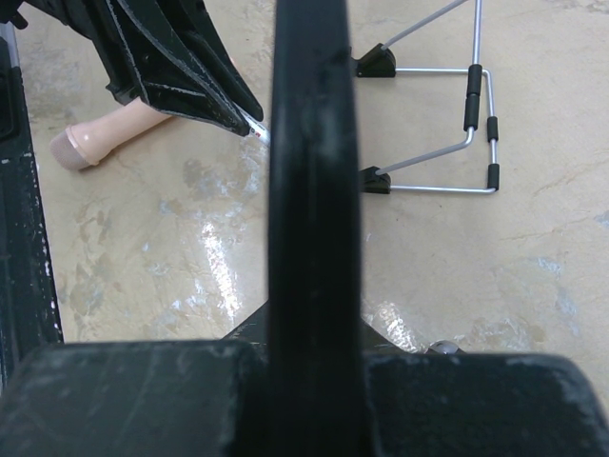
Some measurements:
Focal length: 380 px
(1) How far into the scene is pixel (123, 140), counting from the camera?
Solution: 43.8 cm.
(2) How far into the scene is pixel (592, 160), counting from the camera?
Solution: 35.9 cm.
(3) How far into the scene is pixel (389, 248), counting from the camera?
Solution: 35.9 cm.
